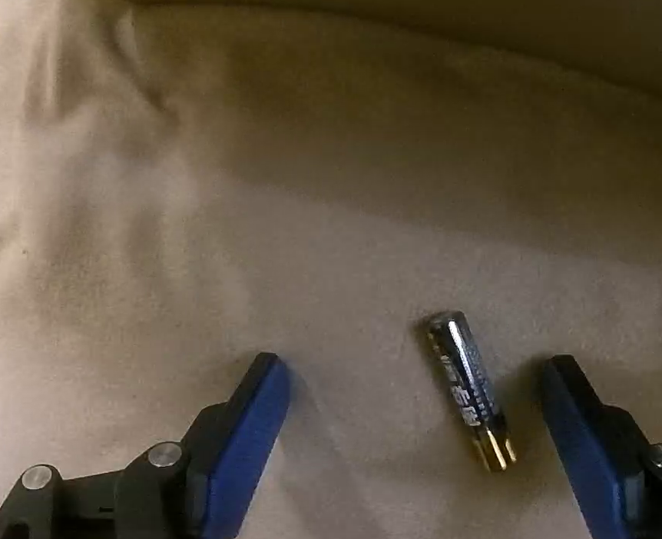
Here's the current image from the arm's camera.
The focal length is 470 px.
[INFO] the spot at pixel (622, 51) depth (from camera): 7.6 centimeters
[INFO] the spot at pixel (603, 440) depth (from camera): 7.3 centimeters
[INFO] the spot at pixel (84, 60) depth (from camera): 11.2 centimeters
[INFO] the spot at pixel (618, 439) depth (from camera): 7.2 centimeters
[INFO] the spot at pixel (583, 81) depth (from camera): 9.5 centimeters
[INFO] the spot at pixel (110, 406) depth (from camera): 11.3 centimeters
